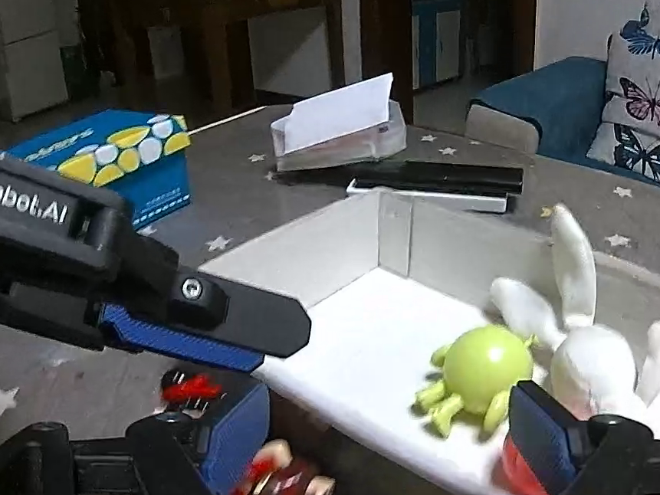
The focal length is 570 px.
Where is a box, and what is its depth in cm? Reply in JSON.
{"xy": [129, 152], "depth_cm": 49.5}
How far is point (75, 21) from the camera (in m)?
3.888
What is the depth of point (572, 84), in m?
1.521
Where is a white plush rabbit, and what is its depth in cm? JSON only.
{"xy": [594, 363], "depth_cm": 28.4}
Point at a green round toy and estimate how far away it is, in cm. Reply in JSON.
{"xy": [484, 363], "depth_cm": 29.5}
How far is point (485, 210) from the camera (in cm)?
54.6
